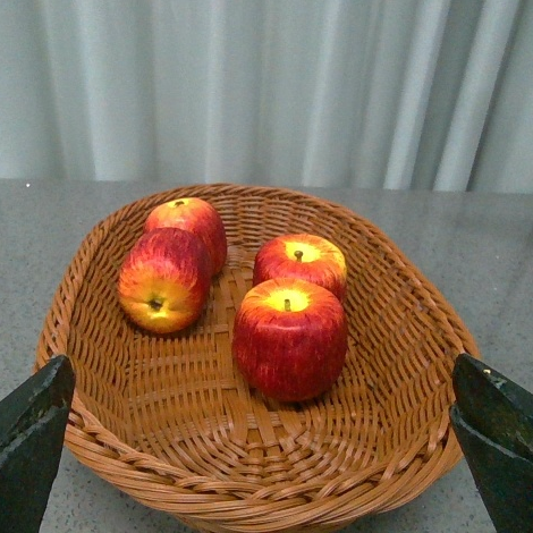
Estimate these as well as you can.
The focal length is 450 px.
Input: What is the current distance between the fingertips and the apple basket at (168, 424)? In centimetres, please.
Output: 17.2 cm
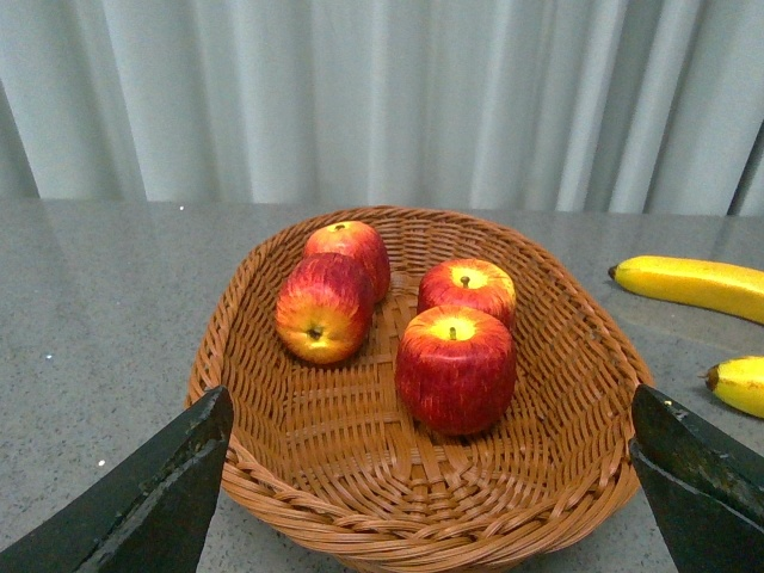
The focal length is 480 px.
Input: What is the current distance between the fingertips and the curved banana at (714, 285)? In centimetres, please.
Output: 42.7 cm
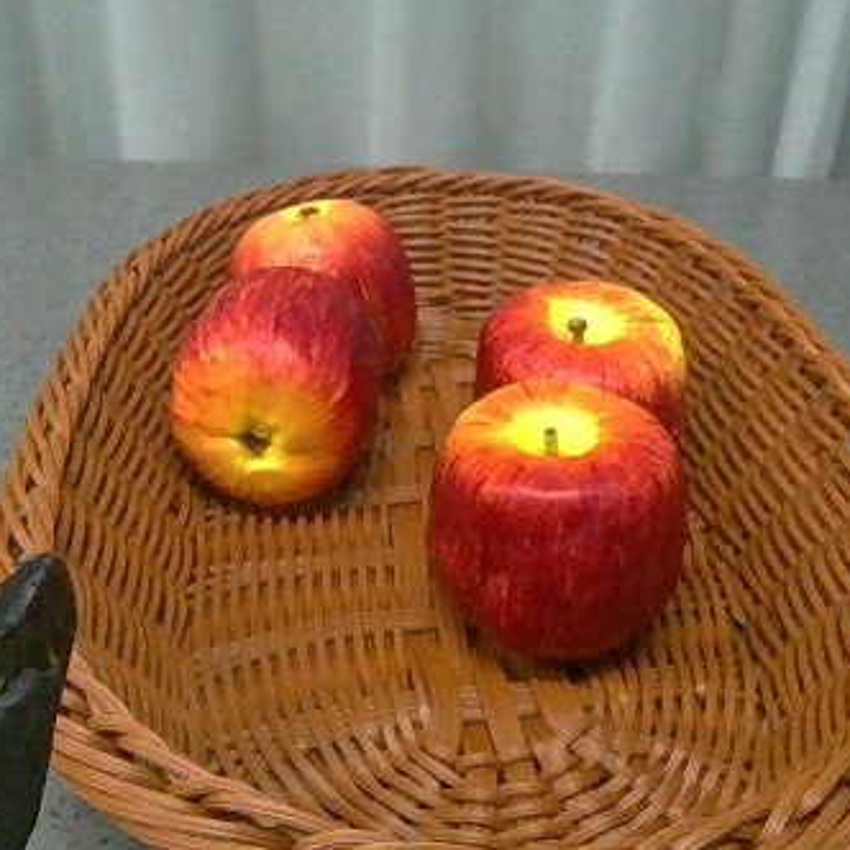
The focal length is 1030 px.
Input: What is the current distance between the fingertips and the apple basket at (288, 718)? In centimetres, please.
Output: 17.2 cm
